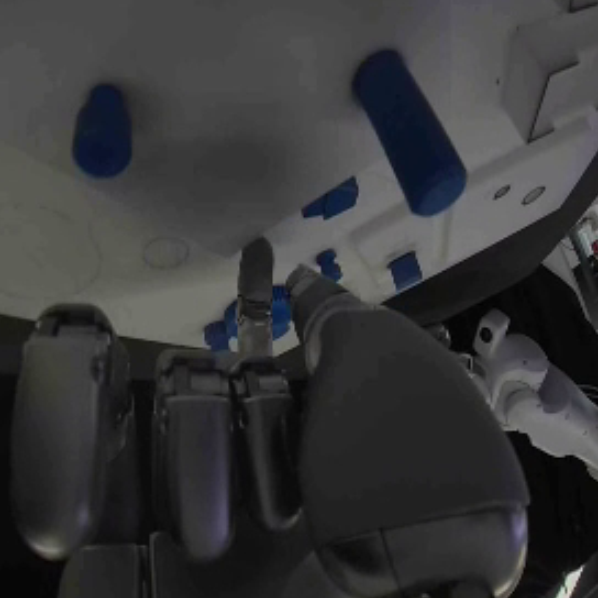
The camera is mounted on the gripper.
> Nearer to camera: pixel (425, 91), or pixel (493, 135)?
Closer: pixel (425, 91)
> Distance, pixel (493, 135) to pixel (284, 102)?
Close to 12.9 centimeters.
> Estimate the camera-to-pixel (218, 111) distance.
Looks like 7.1 centimeters.
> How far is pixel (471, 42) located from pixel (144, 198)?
Roughly 12.5 centimeters.
